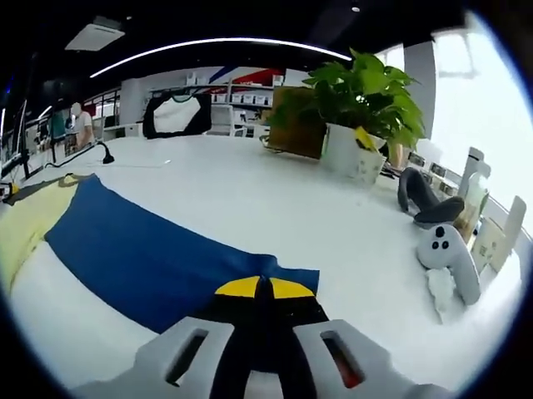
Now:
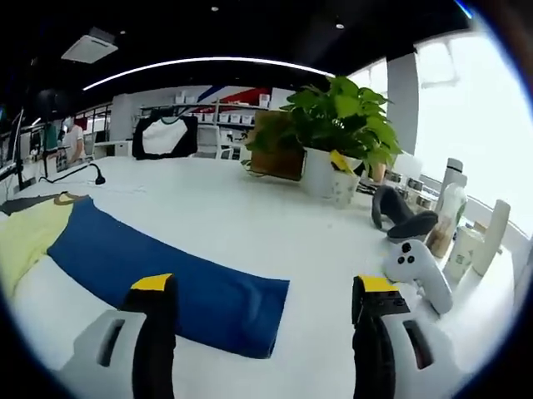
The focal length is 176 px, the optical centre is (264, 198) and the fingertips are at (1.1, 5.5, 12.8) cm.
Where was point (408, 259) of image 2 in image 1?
[442, 245]
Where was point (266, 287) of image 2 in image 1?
[294, 278]
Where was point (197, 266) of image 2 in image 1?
[216, 251]
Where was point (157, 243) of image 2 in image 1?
[168, 225]
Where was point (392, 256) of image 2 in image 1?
[425, 241]
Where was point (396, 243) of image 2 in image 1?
[425, 227]
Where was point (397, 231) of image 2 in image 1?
[425, 216]
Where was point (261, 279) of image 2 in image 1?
[288, 270]
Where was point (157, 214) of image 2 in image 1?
[169, 191]
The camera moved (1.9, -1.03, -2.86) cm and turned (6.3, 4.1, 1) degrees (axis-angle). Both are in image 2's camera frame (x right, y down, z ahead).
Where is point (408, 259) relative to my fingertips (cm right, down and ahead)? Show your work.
Match in image 1: (442, 245)
Lens distortion: too large to triangulate
Depth ≈ 15.5 cm
Right of the camera ≈ 18.1 cm
Down from the camera ≈ 7.7 cm
From the fingertips = (right, down, depth) - fingertips = (18.1, 7.7, 15.5) - (1.1, 5.5, 12.8) = (17.0, 2.2, 2.7) cm
Is that point where the fingertips would close? no
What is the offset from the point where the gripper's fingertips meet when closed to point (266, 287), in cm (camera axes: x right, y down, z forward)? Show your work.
Match in image 1: (294, 278)
Lens distortion: too large to triangulate
Depth ≈ 15.8 cm
Right of the camera ≈ 0.2 cm
Down from the camera ≈ 8.8 cm
From the fingertips = (right, down, depth) - fingertips = (0.2, 8.8, 15.8) - (1.1, 5.5, 12.8) = (-0.9, 3.3, 3.0) cm
Is that point where the fingertips would close? no
